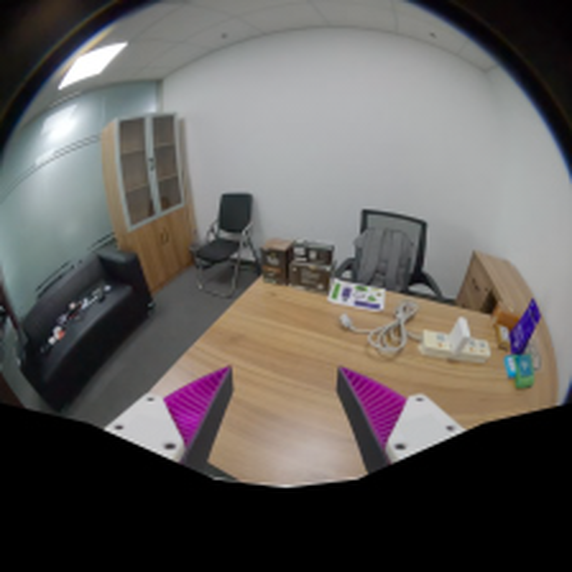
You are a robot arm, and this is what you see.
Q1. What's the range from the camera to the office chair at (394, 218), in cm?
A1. Roughly 114.3 cm from the viewpoint.

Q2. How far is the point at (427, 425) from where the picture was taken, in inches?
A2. The camera is 2.6 in from the point at (427, 425).

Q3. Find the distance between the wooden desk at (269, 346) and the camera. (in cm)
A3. About 58.9 cm from the camera.

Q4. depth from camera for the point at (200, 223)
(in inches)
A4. It's roughly 91.6 in from the lens.

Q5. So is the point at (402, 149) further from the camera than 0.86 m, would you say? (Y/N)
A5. Y

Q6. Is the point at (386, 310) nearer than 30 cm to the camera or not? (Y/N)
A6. N

